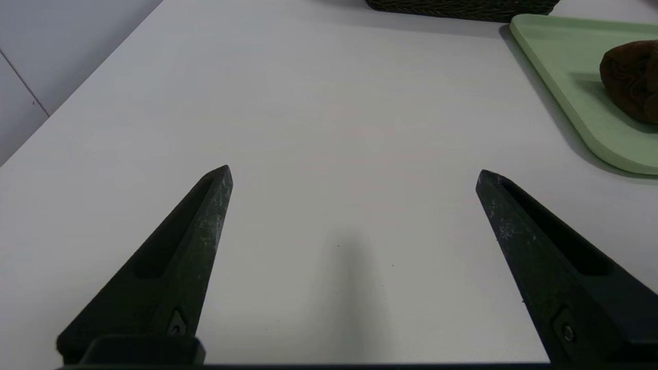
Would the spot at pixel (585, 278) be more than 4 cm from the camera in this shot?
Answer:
Yes.
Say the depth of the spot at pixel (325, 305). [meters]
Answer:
~0.174 m.
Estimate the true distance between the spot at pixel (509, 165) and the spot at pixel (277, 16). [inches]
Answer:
~12.2 in.
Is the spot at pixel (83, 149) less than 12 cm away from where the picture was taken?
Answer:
No.
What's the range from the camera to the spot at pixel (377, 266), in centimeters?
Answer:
~19.1 cm.
